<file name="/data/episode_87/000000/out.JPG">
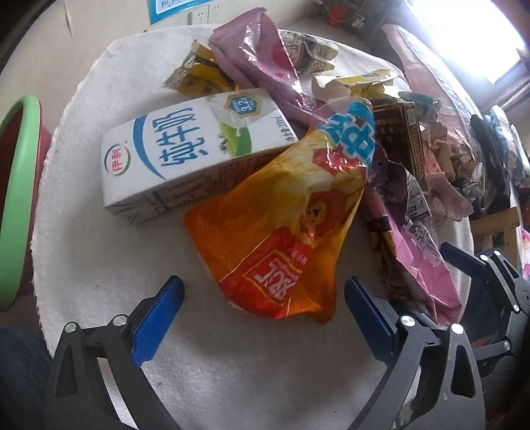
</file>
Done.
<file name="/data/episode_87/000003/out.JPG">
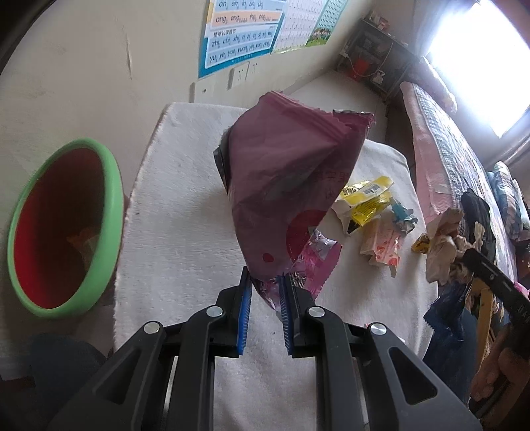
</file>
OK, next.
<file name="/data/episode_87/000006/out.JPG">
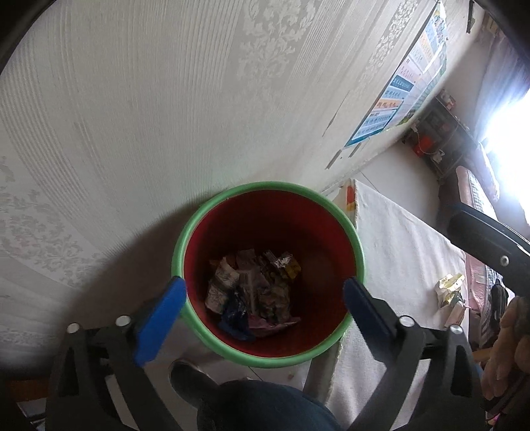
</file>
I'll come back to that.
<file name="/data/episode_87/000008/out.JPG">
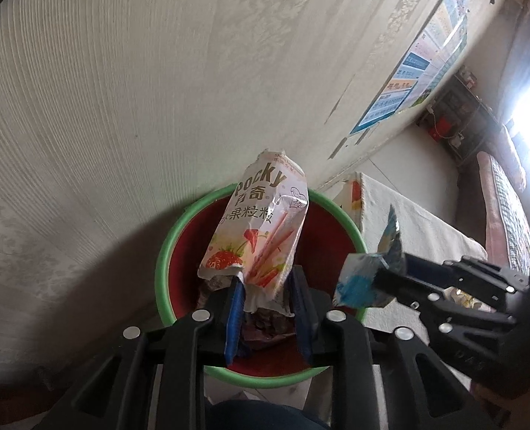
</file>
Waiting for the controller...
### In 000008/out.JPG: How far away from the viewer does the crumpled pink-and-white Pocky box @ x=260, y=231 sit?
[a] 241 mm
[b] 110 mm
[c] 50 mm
b

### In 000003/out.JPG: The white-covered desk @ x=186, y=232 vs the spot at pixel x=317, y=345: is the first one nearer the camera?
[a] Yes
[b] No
b

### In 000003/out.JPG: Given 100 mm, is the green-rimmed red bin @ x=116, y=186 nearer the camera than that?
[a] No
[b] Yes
a

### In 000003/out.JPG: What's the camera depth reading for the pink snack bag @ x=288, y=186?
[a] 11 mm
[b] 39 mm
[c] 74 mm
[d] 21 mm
c

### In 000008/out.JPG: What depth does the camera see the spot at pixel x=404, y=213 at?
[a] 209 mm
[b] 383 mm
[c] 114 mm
b

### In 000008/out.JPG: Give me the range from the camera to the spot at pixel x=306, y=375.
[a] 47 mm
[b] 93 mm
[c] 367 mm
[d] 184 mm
d

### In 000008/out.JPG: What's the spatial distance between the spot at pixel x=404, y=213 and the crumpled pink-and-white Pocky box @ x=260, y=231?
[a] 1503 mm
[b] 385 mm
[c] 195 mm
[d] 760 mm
b

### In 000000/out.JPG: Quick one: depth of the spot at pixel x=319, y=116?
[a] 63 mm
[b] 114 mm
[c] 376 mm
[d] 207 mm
b

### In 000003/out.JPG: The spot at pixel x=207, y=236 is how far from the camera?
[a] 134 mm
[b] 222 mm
b

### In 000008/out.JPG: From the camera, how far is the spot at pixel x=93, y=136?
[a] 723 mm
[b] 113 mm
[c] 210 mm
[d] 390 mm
b

